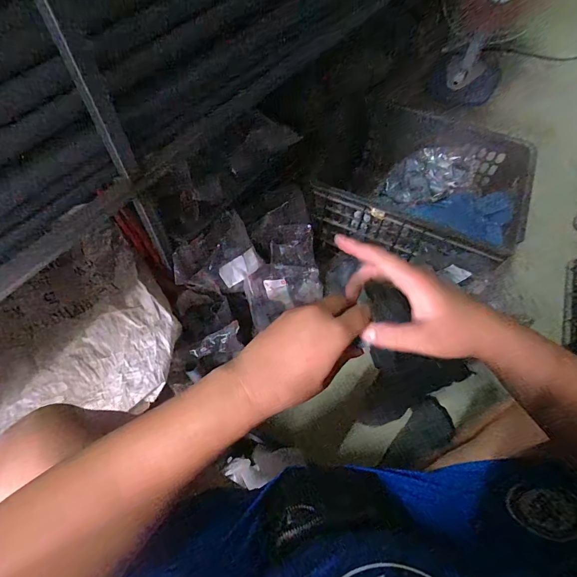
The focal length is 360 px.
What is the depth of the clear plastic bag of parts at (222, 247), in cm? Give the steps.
Opposite edges: (176, 283), (247, 231)
Physical size: about 18.1 cm
Apparent size = sqrt((247 - 176)^2 + (283 - 231)^2) = 88 px
Distance from the camera = focal length * physical size / apparent size = 360 * 18.1 / 88 = 74.0 cm
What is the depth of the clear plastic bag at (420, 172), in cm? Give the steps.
Opposite edges: (377, 188), (473, 171)
Physical size: about 26.1 cm
Apparent size = sqrt((473 - 377)^2 + (188 - 171)^2) = 97 px
Distance from the camera = focal length * physical size / apparent size = 360 * 26.1 / 97 = 96.9 cm
